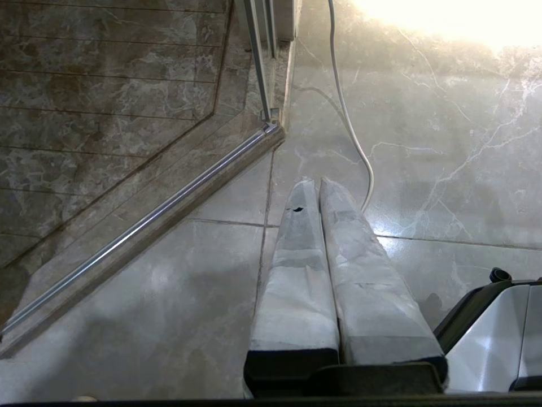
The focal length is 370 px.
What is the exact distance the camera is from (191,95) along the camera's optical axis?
699 millimetres

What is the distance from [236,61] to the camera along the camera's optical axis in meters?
0.719

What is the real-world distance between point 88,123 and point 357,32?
551 mm

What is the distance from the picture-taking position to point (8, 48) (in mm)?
747

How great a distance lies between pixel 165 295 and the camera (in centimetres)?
61.5

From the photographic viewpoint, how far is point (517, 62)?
695mm

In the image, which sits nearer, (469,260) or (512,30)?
(469,260)

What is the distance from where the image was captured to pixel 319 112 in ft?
2.277

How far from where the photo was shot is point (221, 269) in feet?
2.043

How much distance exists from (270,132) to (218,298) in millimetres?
298

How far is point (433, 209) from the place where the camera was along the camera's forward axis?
0.631 m

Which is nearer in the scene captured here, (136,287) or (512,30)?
(136,287)

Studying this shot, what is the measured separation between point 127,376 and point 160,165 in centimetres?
35.4

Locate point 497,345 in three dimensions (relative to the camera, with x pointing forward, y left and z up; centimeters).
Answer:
(35.1, -22.5, -14.1)

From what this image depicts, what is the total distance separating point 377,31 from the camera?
73.2cm

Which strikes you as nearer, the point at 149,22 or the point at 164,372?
the point at 164,372

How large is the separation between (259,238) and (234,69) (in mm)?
333

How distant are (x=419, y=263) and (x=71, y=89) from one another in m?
0.718

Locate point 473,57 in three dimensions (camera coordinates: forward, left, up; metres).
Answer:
(0.704, -0.398, 0.287)

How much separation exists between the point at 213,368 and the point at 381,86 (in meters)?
0.589

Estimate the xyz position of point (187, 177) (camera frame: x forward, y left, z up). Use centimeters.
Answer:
(63.5, 14.4, 4.4)
